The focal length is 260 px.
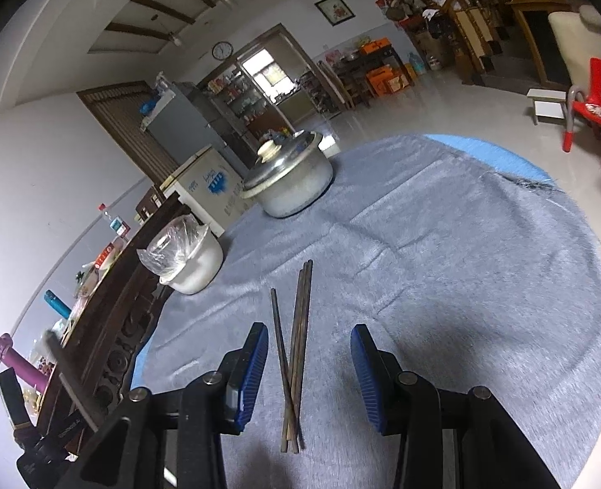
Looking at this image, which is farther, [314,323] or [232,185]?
[232,185]

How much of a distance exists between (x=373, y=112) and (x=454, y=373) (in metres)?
3.492

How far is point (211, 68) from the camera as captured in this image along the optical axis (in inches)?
140.13

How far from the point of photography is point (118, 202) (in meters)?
1.792

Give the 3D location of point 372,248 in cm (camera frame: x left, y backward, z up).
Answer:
(-9.0, -31.3, -0.4)

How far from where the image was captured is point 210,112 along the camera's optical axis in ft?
9.126

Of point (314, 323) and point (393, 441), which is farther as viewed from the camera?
point (314, 323)

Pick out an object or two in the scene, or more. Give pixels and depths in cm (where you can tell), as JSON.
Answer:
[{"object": "red chair", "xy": [593, 106]}, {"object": "grey cloth", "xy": [446, 260], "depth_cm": 22.9}]

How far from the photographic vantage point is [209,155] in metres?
2.301

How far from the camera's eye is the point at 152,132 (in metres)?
2.528

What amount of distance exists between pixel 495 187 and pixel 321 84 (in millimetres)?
4737

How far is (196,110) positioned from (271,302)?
2.877m

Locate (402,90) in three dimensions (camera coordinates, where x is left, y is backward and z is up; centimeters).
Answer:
(-151.7, -313.2, 236.5)

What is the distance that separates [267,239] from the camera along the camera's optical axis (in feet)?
1.706

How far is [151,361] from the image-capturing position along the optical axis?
473 millimetres

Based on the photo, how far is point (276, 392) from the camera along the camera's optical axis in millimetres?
241

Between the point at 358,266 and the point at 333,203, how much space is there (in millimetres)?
184

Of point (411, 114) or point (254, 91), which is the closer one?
point (411, 114)
